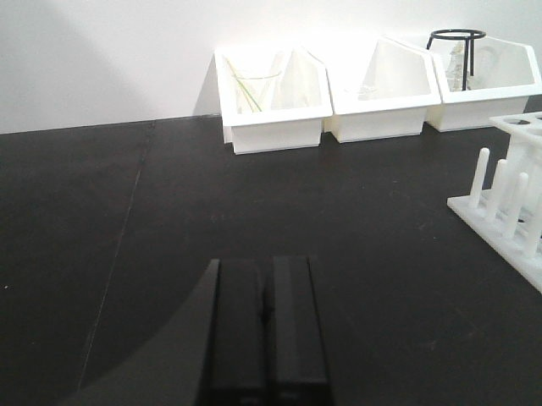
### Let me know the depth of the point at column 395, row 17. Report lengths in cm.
Around 76.5 centimetres.

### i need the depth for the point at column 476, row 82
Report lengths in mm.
Somewhere near 729 millimetres.

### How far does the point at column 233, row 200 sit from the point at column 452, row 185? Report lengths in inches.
They're about 10.4 inches apart.

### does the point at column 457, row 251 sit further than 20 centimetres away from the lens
yes

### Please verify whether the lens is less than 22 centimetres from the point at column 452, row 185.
no

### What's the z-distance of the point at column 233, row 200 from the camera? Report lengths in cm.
Maybe 50.2 centimetres.

